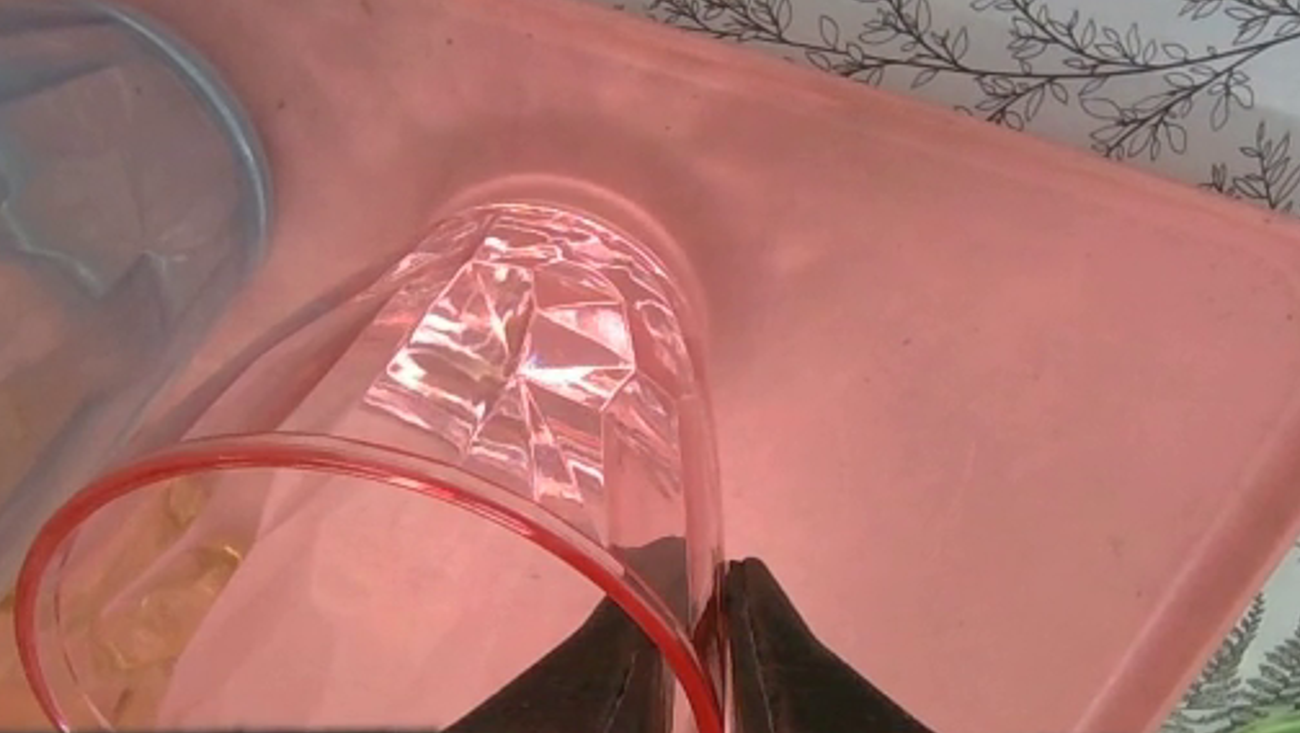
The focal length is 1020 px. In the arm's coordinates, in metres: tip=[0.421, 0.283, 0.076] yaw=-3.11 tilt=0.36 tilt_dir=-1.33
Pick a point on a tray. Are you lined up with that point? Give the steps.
Tray: at (1043, 396)
Going straight down, the gripper lands at: (726, 394)
Error right in the picture ~ 0.061 m
Error up in the picture ~ 0.002 m
Picture right, in the arm's axes = (cos(yaw), sin(yaw)) = (cos(-3.11), sin(-3.11)) = (-1.000, -0.032)
Picture up, in the arm's axes = (-sin(yaw), cos(yaw)) = (0.032, -1.000)
Move = error right * picture right + error up * picture up = 0.061 * (-1.000, -0.032) + 0.002 * (0.032, -1.000) = (-0.061, -0.004) m
Target = tip + move = (0.421, 0.283) + (-0.061, -0.004) = (0.360, 0.279) m
Length of the move = sqrt((-0.061)**2 + (-0.004)**2) = 0.061 m
Lined up (within 0.02 m)? 0.061 >= 0.02, so no
